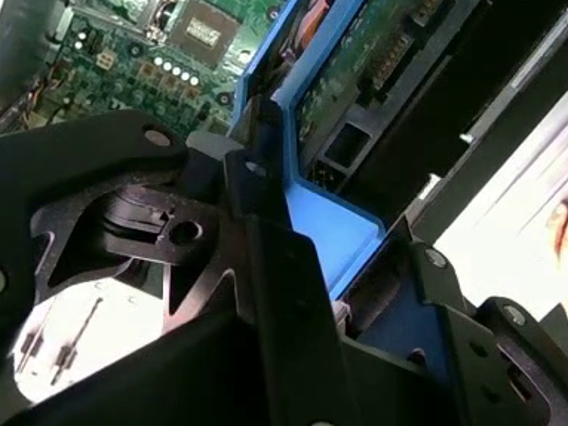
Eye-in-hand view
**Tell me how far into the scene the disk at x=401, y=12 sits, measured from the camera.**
Roughly 4.8 inches.

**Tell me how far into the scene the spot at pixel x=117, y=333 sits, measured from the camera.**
Roughly 23.5 inches.

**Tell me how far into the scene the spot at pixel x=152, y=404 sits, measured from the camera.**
Roughly 2.7 inches.

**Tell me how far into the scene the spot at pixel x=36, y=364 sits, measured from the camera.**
Roughly 23.7 inches.

